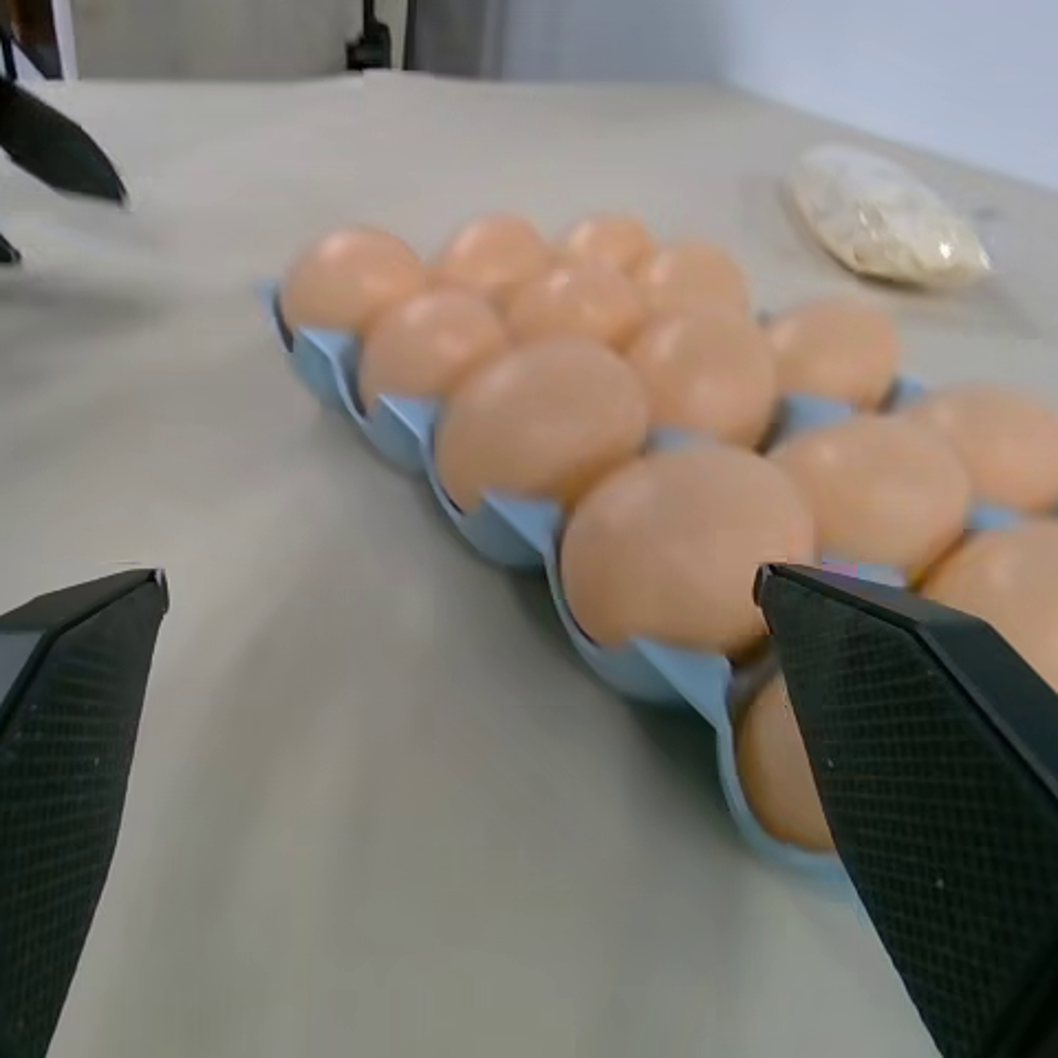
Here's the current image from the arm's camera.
Width of the egg @ (666, 545) please. Report lengths in mm. Answer: 49 millimetres
Estimate depth: the egg @ (666, 545). Report lengths in mm. Answer: 164 millimetres
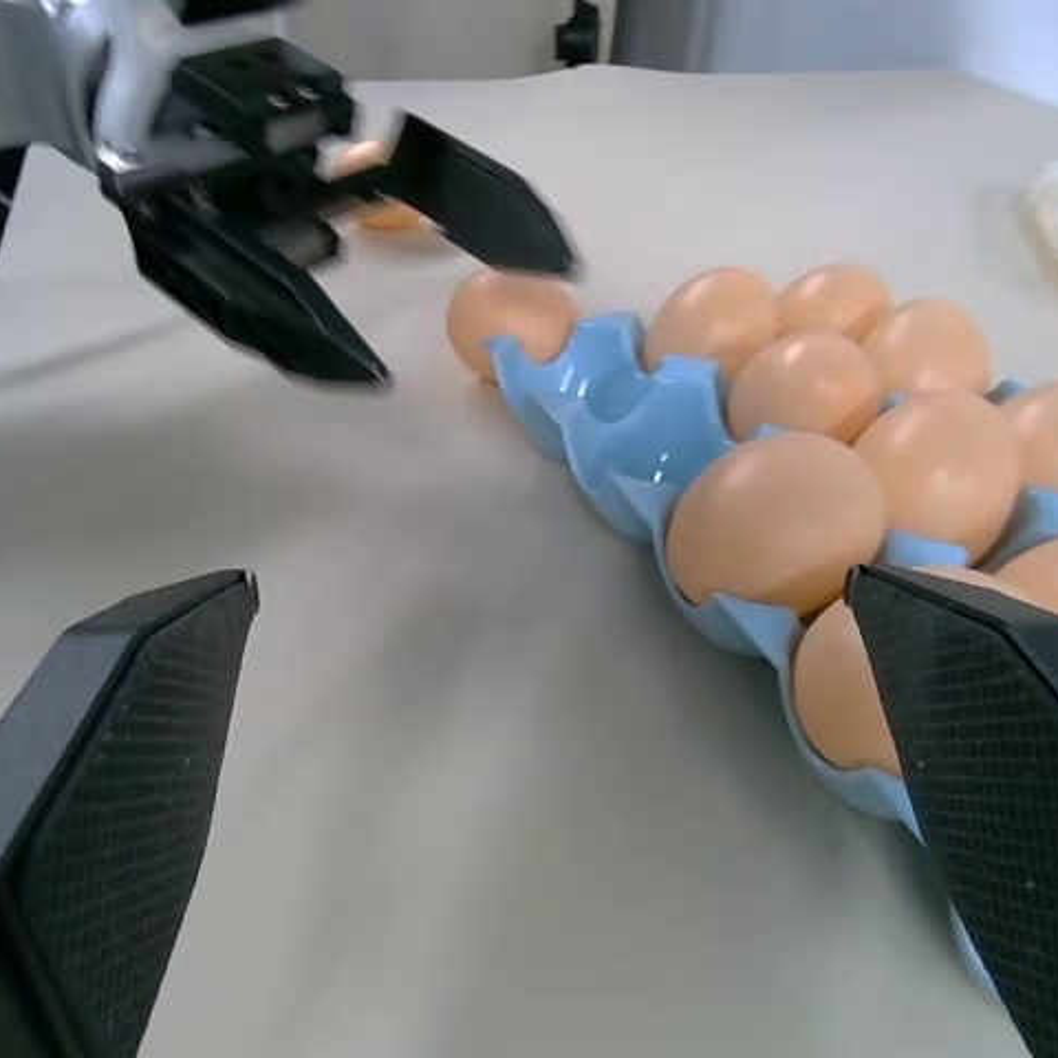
Estimate depth: the egg @ (776, 519). Report lengths in mm. Answer: 190 millimetres
